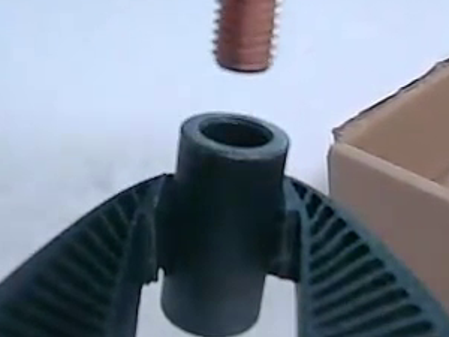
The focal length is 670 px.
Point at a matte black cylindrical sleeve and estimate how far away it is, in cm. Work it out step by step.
Position in the image: (229, 161)
Edges: (157, 226), (284, 224)
Size in the image = sqrt((284 - 157)**2 + (226 - 224)**2) = 127 px
True size ~ 2.2 cm
Depth = focal length * true size / size in the image = 670 * 2.2 / 127 = 11.6 cm
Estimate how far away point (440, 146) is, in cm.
22.7
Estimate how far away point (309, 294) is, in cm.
9.5
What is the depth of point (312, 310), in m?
0.091
